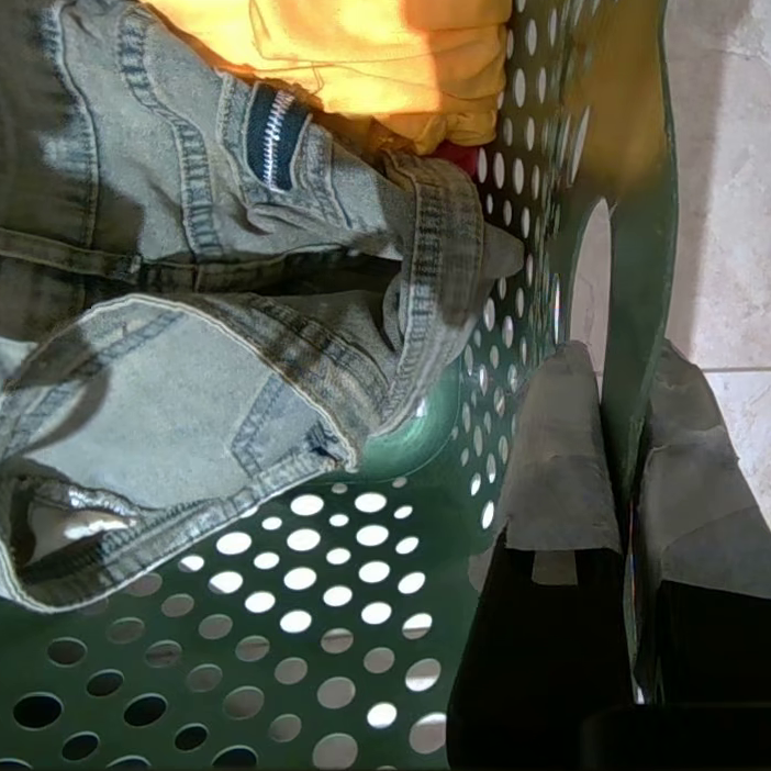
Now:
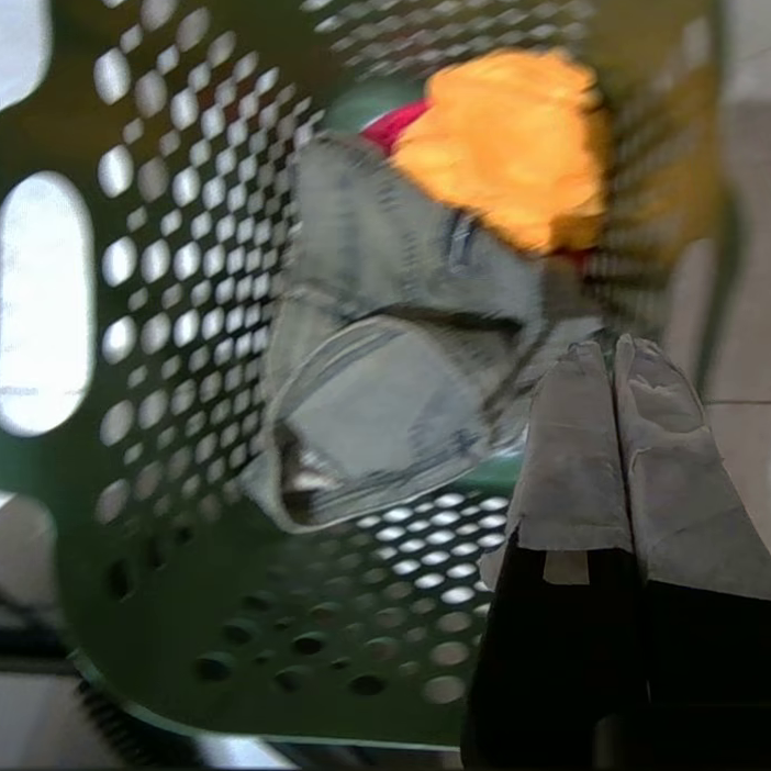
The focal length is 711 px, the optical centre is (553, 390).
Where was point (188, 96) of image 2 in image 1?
out of view
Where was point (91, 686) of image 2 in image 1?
out of view
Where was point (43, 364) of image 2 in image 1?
out of view
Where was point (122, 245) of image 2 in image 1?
out of view
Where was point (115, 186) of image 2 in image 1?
out of view
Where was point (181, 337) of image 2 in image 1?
out of view
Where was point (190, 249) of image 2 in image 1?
out of view
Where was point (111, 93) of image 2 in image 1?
out of view
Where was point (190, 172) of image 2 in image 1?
out of view
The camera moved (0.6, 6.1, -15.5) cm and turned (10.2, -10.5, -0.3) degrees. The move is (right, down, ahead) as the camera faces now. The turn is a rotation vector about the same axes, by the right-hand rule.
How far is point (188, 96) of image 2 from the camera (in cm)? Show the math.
Same point in image 1: out of view, so can't triangulate
Depth ≈ 35.1 cm
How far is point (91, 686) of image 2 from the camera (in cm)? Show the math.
Same point in image 1: out of view, so can't triangulate
Depth ≈ 36.4 cm
